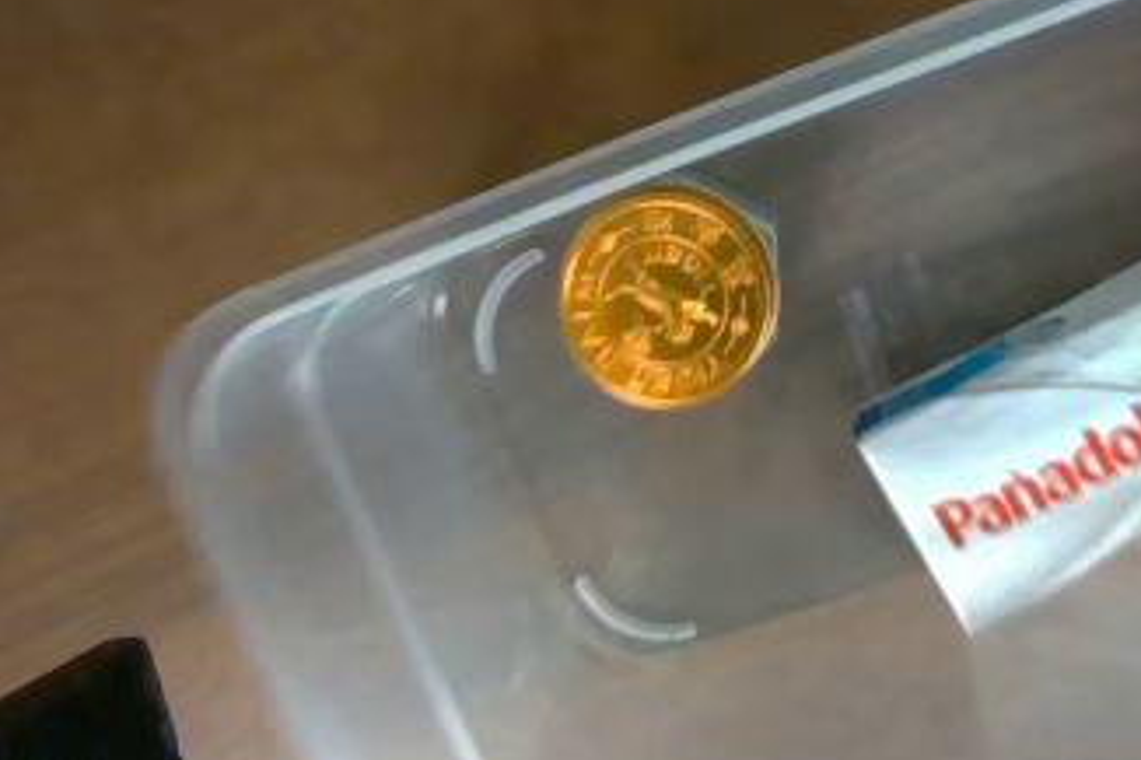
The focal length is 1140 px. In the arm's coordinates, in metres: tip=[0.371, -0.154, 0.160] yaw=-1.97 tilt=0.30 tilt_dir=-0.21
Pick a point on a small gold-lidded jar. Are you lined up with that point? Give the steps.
Small gold-lidded jar: at (666, 264)
Spot straight below the gripper: (759, 378)
Error right in the image ≈ -0.017 m
Error up in the image ≈ 0.021 m
Image right, in the arm's axes = (cos(yaw), sin(yaw)) = (cos(-1.97), sin(-1.97)) = (-0.389, -0.921)
Image up, in the arm's axes = (-sin(yaw), cos(yaw)) = (0.921, -0.389)
Move = error right * image right + error up * image up = -0.017 * (-0.389, -0.921) + 0.021 * (0.921, -0.389) = (0.026, 0.007) m
New position = tip + move = (0.371, -0.154) + (0.026, 0.007) = (0.397, -0.147) m
Distance to move = sqrt(0.026^2 + 0.007^2) = 0.027 m
Lined up (within 0.02 m)? 0.027 >= 0.02, so no
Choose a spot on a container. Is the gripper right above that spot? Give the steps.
Container: at (649, 712)
Spot straight below the gripper: (759, 378)
Error right in the image ≈ -0.027 m
Error up in the image ≈ -0.100 m
Image right, in the arm's axes = (cos(yaw), sin(yaw)) = (cos(-1.97), sin(-1.97)) = (-0.389, -0.921)
Image up, in the arm's axes = (-sin(yaw), cos(yaw)) = (0.921, -0.389)
Move = error right * image right + error up * image up = -0.027 * (-0.389, -0.921) + (-0.100) * (0.921, -0.389) = (-0.082, 0.064) m
New position = tip + move = (0.371, -0.154) + (-0.082, 0.064) = (0.289, -0.090) m
Distance to move = sqrt((-0.082)^2 + 0.064^2) = 0.104 m
Lined up (within 0.02 m)? 0.104 >= 0.02, so no
